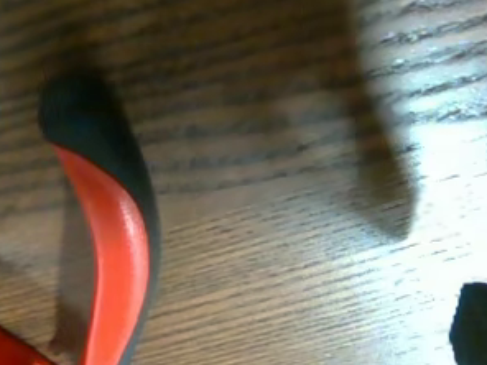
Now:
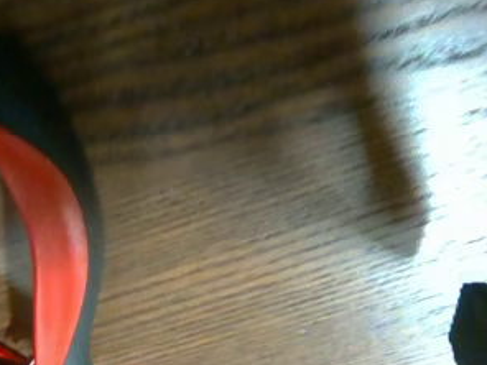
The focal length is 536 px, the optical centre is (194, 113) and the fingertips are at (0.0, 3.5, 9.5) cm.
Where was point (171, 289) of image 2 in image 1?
[210, 311]
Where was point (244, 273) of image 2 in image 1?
[280, 299]
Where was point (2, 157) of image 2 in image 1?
[82, 183]
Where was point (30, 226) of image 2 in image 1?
[98, 248]
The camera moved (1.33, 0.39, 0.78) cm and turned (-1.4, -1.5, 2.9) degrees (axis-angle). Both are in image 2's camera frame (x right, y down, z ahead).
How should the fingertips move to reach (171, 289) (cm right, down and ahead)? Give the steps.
Match in image 1: (210, 311)
Lens distortion: small
Corrected for the turn = (210, 311) rotated by (1.4, 1.5, -2.9) degrees = (233, 295)
Disparity in x = 233 - 171 = 62 px
Pixels from centre = 233 - 194 = 39 px
Depth = (focal length * move right - pixels from centre * move ahead) / disparity = (536 * 1.33 - 39 * 0.78) / 62 = (712.88 - 30.42) / 62 = 682.46 / 62 = 11.0 cm
Right of the camera = (x - centre x) * depth / focal length = (171 - 194) * 11.0 / 536 = -0.5 cm
Down from the camera = (y - centre y) * depth / focal length = (289 - 113) * 11.0 / 536 = 3.6 cm
From the fingertips = (right, down, depth) - fingertips = (-0.5, 3.6, 11.0) - (0.0, 3.5, 9.5) = (-0.5, 0.1, 1.5) cm
If I closed now, would that point be between the fingertips? maybe
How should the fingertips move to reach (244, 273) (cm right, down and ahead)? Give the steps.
Match in image 1: (280, 299)
Lens distortion: small
Corrected for the turn = (280, 299) rotated by (1.4, 1.5, -2.9) degrees = (303, 280)
Disparity in x = 303 - 244 = 59 px
Pixels from centre = 303 - 194 = 109 px
Depth = (focal length * move right - pixels from centre * move ahead) / disparity = (536 * 1.33 - 109 * 0.78) / 59 = (712.88 - 85.02) / 59 = 627.86 / 59 = 10.6 cm
Right of the camera = (x - centre x) * depth / focal length = (244 - 194) * 10.6 / 536 = 1.0 cm
Down from the camera = (y - centre y) * depth / focal length = (273 - 113) * 10.6 / 536 = 3.2 cm
From the fingertips = (right, down, depth) - fingertips = (1.0, 3.2, 10.6) - (0.0, 3.5, 9.5) = (1.0, -0.3, 1.1) cm
If I closed now, would that point be between the fingertips? maybe
